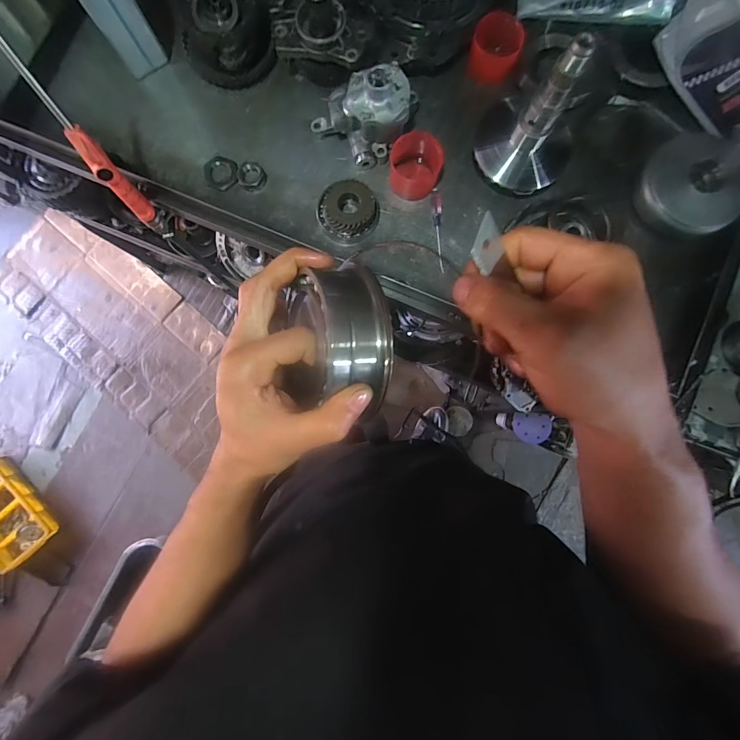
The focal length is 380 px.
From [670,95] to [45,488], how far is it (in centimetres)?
190.8

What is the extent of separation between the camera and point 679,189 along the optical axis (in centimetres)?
50.1

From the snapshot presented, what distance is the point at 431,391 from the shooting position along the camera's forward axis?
1.33 meters

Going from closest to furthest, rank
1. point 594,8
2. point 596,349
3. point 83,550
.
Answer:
point 596,349
point 594,8
point 83,550

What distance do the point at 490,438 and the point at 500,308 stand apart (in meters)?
1.20

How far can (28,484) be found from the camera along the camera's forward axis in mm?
1350

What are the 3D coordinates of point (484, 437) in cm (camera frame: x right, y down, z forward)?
(38.6, 22.9, 130.0)

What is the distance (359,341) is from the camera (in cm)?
22.2

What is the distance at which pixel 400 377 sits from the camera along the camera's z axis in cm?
133.9

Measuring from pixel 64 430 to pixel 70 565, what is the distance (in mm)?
470

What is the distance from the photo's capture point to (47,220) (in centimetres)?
141.1

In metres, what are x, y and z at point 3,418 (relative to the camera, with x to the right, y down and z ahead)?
(-1.280, 0.169, 1.341)

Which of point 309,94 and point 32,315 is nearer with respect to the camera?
point 309,94

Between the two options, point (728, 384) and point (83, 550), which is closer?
point (728, 384)

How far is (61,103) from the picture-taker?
529 mm

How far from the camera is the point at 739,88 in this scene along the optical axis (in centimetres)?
48.9

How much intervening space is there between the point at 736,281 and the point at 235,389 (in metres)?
0.71

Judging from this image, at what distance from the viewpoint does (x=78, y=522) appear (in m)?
1.34

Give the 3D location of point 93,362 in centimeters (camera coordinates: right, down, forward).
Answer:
(-96.0, -2.4, 133.8)

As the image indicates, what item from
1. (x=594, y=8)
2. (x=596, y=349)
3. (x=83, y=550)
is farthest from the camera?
(x=83, y=550)

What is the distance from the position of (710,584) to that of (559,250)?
236 millimetres

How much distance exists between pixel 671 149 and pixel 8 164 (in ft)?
3.94

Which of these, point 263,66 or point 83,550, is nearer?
point 263,66
